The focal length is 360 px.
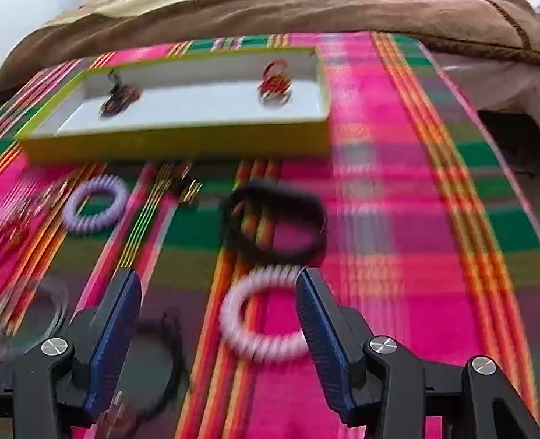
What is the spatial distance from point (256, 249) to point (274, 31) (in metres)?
0.681

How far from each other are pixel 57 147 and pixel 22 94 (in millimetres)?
270

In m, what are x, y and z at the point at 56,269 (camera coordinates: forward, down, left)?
(0.200, 0.035, 0.135)

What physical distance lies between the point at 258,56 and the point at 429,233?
25.4cm

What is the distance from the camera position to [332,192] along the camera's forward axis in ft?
0.773

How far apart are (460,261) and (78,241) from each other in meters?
0.241

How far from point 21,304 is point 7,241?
0.222 feet

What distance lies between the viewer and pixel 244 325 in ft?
0.566

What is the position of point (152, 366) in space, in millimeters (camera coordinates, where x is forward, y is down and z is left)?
(158, 73, 54)

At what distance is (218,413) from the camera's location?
5.58 inches

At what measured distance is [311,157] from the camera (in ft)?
0.852

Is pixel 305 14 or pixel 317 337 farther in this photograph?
pixel 305 14

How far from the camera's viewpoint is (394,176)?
241 mm

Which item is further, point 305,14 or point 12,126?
point 305,14

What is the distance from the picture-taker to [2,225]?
0.756 ft

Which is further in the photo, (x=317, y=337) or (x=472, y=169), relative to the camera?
(x=472, y=169)

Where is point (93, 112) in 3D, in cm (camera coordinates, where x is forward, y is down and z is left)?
(34.7, -11.7, 19.2)

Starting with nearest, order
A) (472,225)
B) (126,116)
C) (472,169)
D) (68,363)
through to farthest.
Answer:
(68,363) → (472,225) → (472,169) → (126,116)

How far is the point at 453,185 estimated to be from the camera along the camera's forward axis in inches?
9.05

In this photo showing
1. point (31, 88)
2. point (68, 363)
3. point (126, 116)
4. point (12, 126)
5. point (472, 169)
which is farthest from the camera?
point (31, 88)

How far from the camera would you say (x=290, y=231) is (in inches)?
8.43

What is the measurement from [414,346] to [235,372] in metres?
0.087

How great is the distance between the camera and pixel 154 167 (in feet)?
0.875
